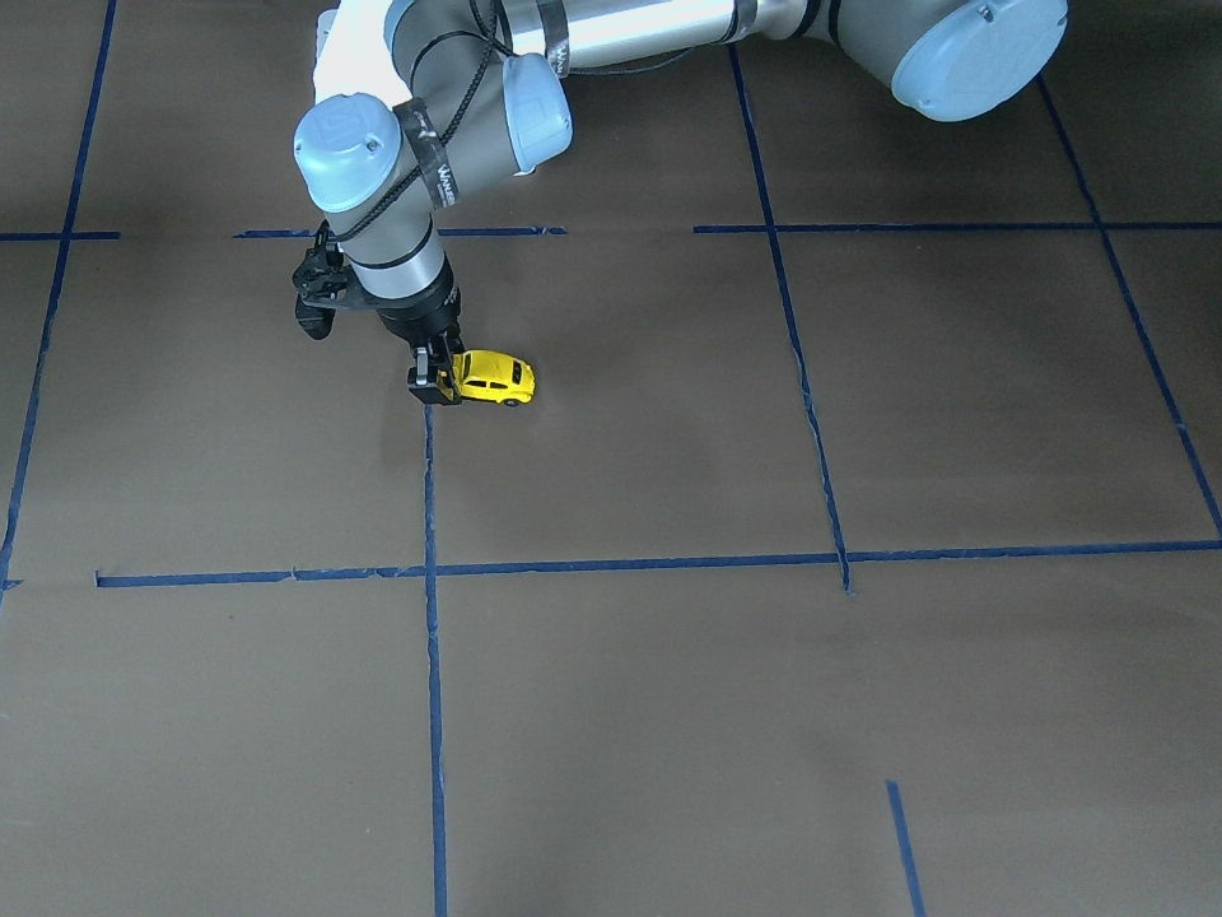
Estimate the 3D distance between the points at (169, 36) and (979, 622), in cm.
113.8
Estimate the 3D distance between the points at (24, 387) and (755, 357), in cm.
76.3
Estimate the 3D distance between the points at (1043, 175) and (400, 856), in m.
1.068
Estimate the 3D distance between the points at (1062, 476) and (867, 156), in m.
0.440
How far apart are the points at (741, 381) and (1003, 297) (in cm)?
34.3
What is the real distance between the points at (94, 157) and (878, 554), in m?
0.960
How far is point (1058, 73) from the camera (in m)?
1.139
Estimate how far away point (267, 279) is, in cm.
96.2
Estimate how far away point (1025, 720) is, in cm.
80.4
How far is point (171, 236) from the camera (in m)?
0.976
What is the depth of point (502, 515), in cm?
85.8
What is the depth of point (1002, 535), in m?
0.879
